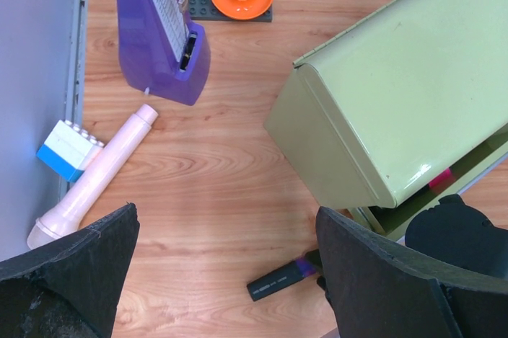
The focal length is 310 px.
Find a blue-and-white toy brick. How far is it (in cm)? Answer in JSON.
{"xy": [69, 149], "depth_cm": 40.0}
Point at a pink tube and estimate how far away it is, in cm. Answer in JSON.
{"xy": [58, 221], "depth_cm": 38.5}
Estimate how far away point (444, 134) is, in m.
0.266
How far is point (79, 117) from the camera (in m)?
0.439
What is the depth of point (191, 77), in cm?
39.9
